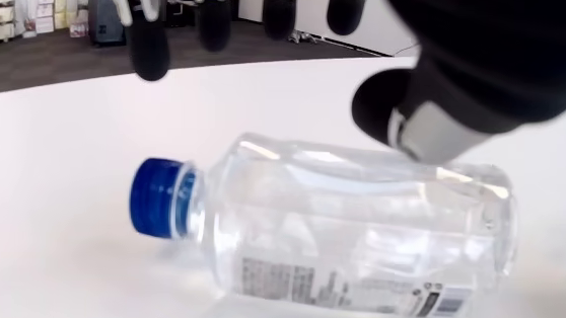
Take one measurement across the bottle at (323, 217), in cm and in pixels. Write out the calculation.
Physical span ≈ 5.2 cm
Edge pixels: (312, 304), (333, 146)
Apparent span = √((333 − 312)² + (304 − 146)²) = 159 px
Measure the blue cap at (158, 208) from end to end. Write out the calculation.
Physical span ≈ 2.8 cm
Edge pixels: (154, 236), (166, 160)
Apparent span = √((166 − 154)² + (236 − 160)²) = 77 px
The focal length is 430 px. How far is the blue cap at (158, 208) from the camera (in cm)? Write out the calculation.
Depth = focal length × physical span ÷ apparent span = 430 × 2.8 ÷ 77 = 15.6 cm
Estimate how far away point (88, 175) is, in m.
0.237
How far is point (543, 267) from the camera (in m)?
0.171
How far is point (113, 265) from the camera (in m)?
0.165
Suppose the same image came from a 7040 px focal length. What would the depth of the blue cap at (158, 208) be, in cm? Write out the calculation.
Depth = focal length × physical span ÷ apparent span = 7040 × 2.8 ÷ 77 = 256.0 cm
